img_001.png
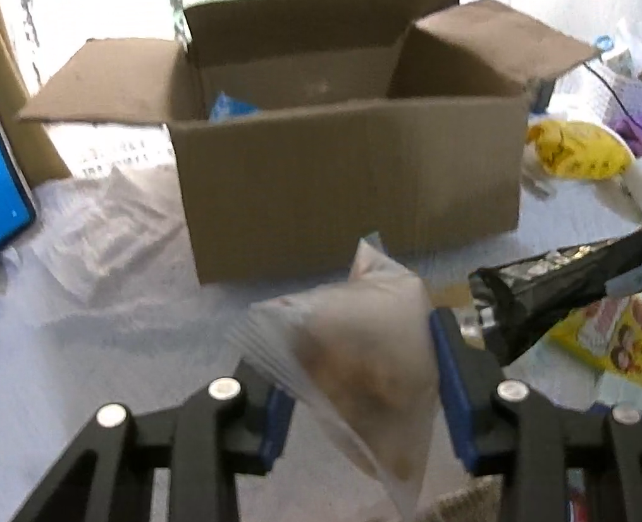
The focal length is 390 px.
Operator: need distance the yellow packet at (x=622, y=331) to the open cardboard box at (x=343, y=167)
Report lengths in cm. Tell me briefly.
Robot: Approximately 24.4 centimetres.
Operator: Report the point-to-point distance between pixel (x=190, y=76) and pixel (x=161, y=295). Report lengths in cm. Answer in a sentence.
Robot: They're about 23.0 centimetres apart.
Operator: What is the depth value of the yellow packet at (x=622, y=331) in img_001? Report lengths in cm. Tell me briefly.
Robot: Somewhere near 22.8 centimetres.
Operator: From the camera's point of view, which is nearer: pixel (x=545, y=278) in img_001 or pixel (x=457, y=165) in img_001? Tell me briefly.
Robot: Looks like pixel (x=545, y=278) in img_001.
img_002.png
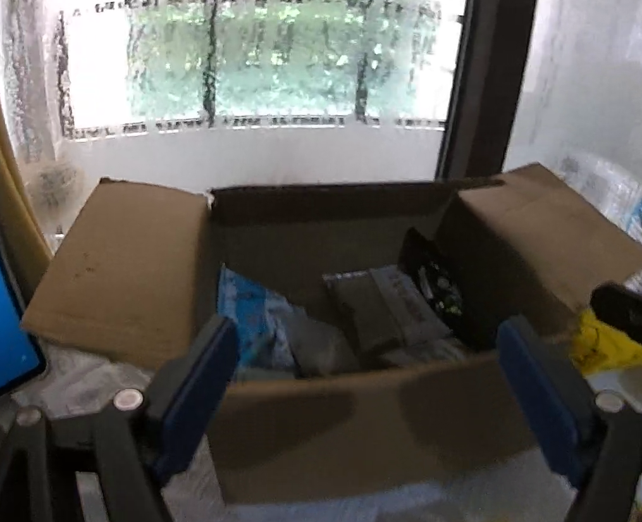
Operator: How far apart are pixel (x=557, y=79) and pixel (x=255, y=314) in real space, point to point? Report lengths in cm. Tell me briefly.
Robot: 49.2 centimetres or so.
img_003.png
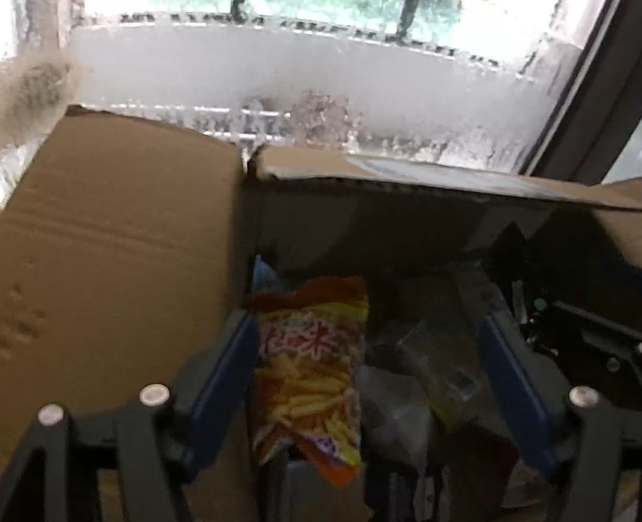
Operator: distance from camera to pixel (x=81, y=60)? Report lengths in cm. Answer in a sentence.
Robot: That's 24.5 centimetres.
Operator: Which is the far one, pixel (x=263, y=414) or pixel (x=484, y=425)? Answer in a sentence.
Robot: It's pixel (x=484, y=425).
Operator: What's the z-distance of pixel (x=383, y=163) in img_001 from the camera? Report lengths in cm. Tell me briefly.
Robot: Looks like 24.6 centimetres.
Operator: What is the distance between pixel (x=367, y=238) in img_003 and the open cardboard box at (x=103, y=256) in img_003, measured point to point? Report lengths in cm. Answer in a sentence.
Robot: That's roughly 20.1 centimetres.
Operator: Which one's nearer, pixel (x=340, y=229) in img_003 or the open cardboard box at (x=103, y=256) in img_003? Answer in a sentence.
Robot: The nearer one is the open cardboard box at (x=103, y=256) in img_003.
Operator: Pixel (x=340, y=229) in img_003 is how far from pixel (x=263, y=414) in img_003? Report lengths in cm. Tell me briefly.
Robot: approx 16.0 centimetres
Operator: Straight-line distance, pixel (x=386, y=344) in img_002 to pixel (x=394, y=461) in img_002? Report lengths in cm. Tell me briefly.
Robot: roughly 14.1 centimetres
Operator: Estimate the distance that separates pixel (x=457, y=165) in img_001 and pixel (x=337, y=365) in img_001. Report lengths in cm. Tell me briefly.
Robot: Straight line: 21.4 centimetres.
